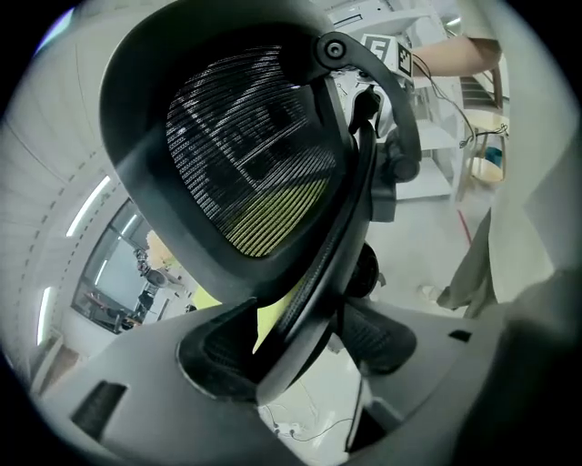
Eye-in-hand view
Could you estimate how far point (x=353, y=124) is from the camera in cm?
23.5 cm
